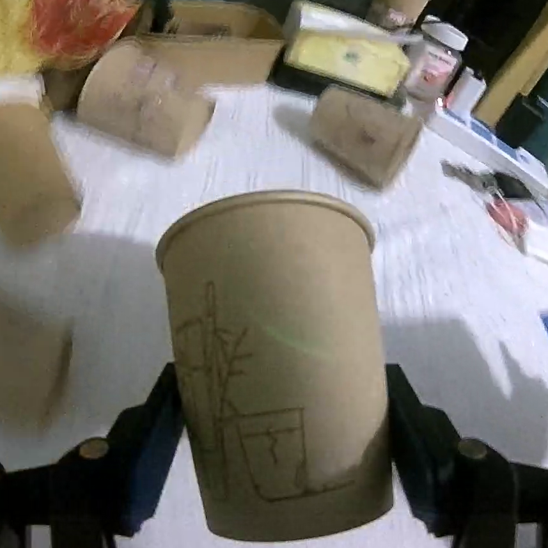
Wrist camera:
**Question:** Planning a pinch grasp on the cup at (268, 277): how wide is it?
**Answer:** 5.4 cm.

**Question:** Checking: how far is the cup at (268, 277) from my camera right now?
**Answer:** 9.1 cm.

